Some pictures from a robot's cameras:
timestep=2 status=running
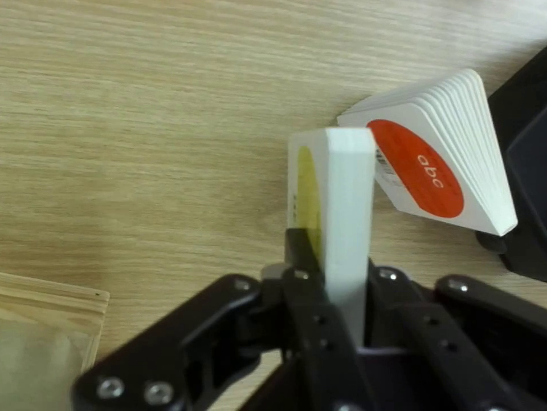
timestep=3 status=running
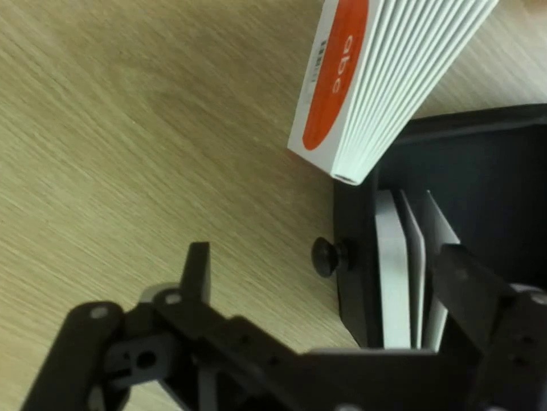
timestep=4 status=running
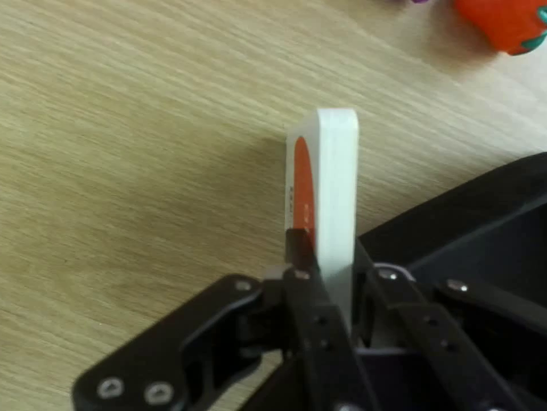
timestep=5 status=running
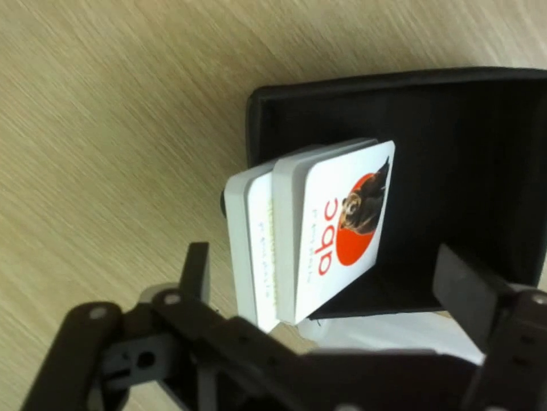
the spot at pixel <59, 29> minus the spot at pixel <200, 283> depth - 13.6 cm
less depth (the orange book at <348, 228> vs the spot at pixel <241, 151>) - the orange book at <348, 228>
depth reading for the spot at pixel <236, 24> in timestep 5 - 26.8 cm
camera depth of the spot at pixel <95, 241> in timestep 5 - 30.8 cm
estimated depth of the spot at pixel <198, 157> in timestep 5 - 29.3 cm
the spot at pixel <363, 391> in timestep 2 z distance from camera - 7.5 cm
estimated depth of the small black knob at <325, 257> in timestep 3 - 24.5 cm
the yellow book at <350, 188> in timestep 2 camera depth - 12.4 cm
